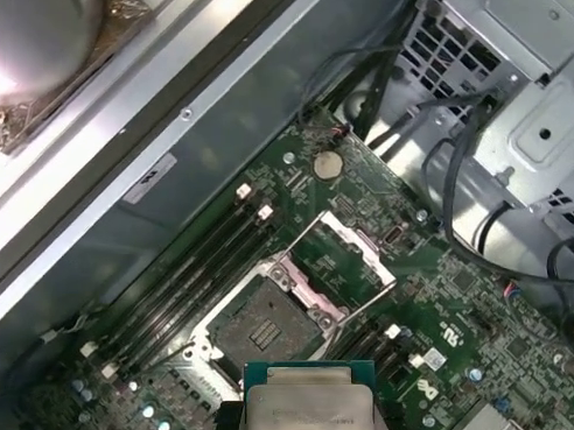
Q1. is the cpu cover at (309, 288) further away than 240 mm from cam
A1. yes

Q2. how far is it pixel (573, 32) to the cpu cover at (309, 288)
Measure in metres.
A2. About 0.209 m, straight-line.

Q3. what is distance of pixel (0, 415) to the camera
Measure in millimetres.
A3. I'd estimate 258 mm.

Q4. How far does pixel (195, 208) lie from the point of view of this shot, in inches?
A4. I'd estimate 12.3 in.

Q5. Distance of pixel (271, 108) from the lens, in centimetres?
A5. I'd say 27.8 cm.

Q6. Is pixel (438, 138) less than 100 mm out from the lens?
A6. no

